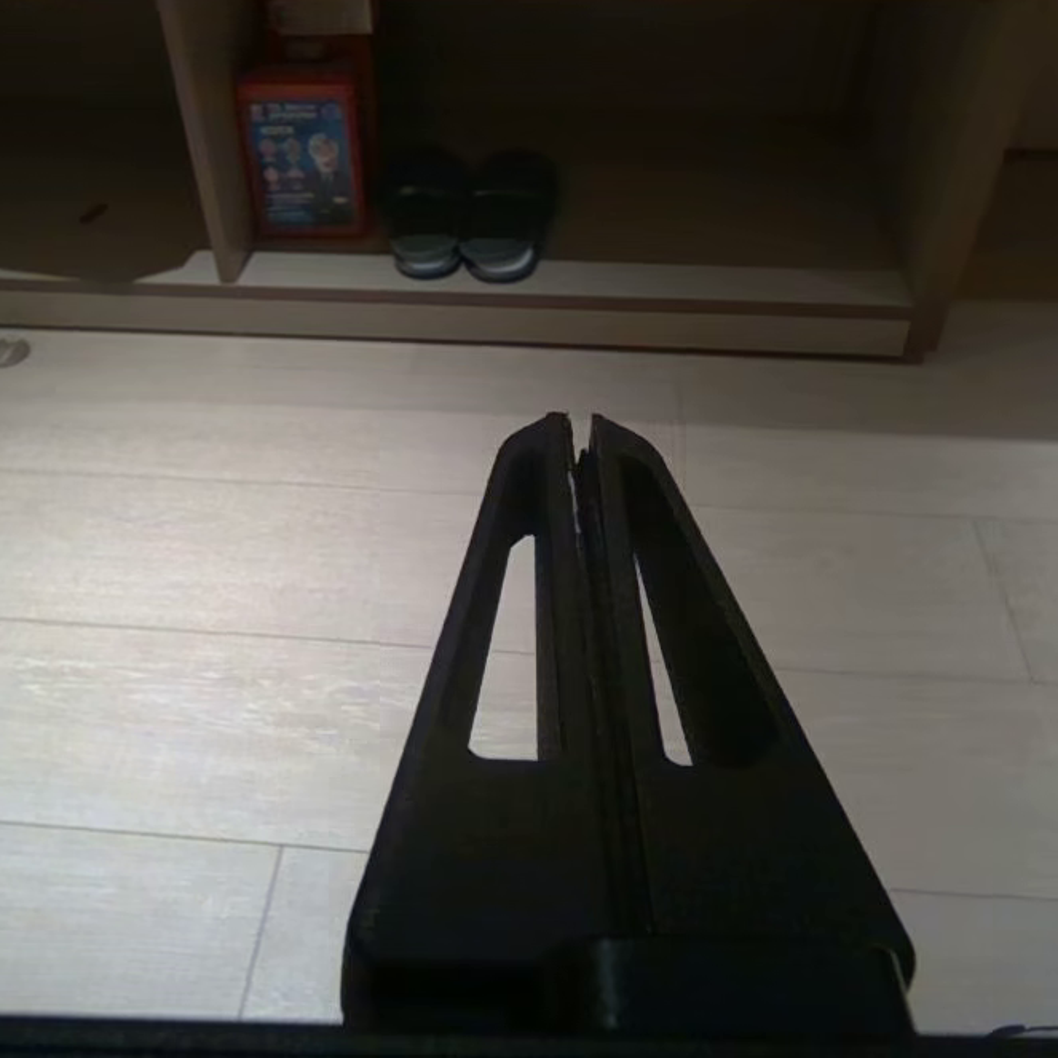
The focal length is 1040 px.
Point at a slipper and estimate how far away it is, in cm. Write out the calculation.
Position in the image: (514, 201)
Endpoints: (470, 208), (548, 226)
Apparent size = √((548 − 470)² + (226 − 208)²) = 80 px
Physical size ≈ 9.7 cm
Distance = focal length × physical size ÷ apparent size = 1040 × 9.7 ÷ 80 = 126.1 cm
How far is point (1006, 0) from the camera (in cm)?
94.2
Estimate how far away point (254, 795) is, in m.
0.82
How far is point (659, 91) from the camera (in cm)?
149.7
